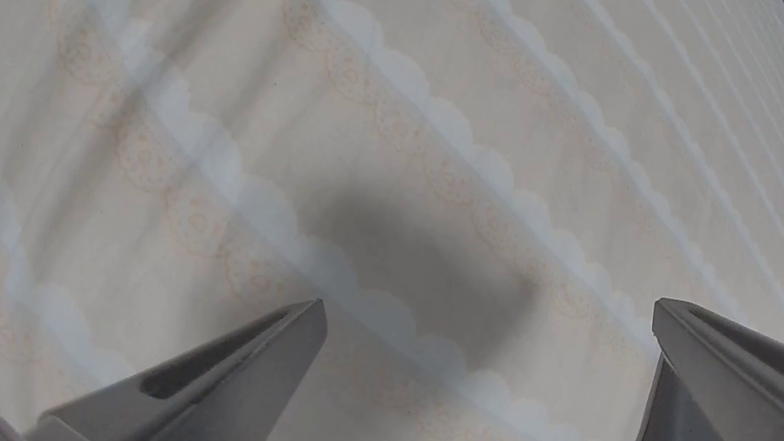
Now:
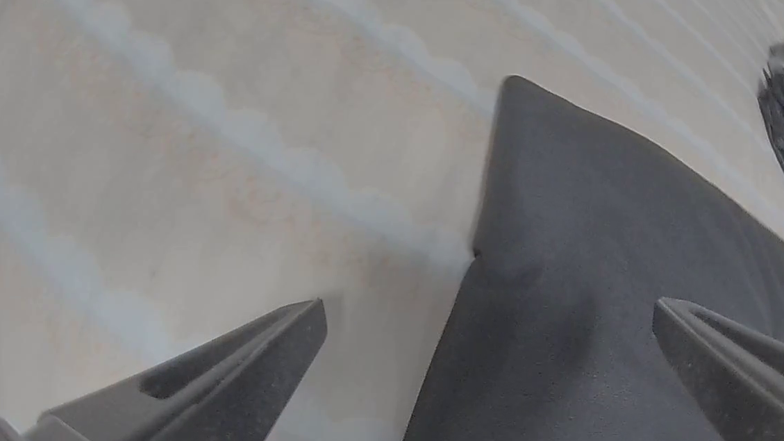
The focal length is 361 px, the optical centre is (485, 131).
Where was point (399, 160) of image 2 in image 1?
[608, 417]
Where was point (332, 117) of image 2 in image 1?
[576, 395]
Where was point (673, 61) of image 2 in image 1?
[761, 264]
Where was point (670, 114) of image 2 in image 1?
[749, 321]
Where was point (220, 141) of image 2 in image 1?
[506, 434]
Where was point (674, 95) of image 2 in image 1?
[755, 301]
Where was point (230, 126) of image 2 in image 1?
[513, 421]
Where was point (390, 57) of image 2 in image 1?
[614, 331]
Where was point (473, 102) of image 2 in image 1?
[652, 356]
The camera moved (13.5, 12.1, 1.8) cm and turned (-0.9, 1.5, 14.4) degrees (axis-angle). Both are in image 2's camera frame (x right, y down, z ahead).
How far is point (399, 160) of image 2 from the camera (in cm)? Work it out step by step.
Same point in image 1: (608, 417)
Lens distortion: too large to triangulate
Estimated depth ≈ 14.7 cm
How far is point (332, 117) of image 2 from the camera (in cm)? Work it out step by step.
Same point in image 1: (576, 395)
Lens distortion: too large to triangulate
Estimated depth ≈ 14.0 cm
